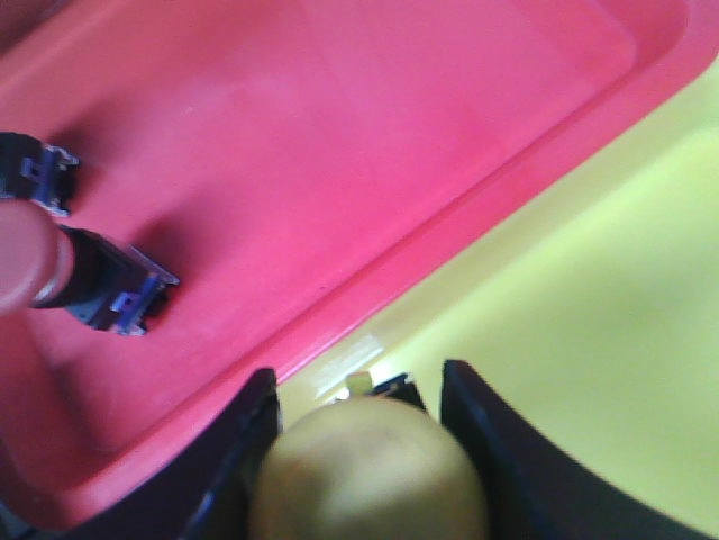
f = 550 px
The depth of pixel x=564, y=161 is 0.20 m.
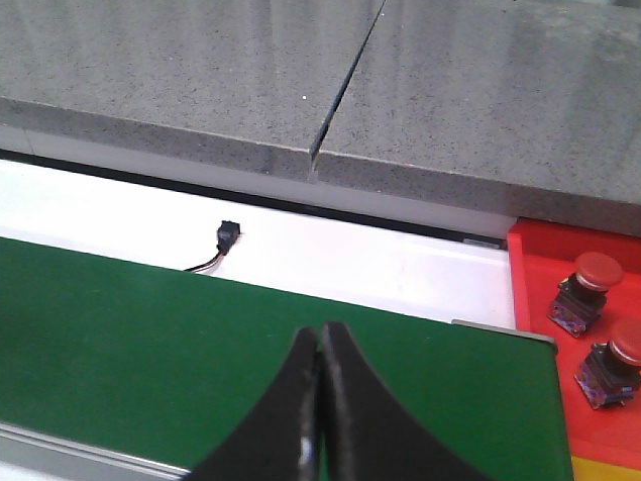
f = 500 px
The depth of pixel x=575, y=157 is 0.52 m.
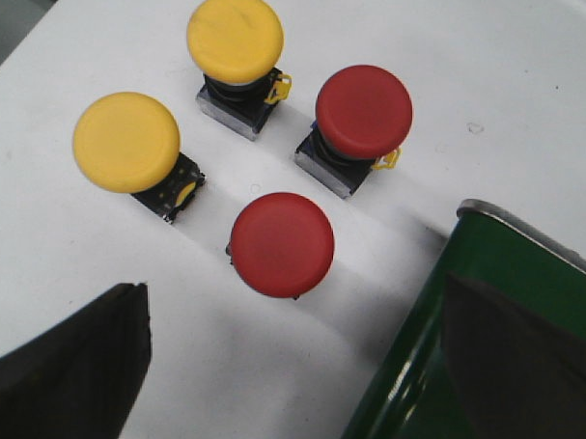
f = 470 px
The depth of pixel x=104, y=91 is 0.25 m.
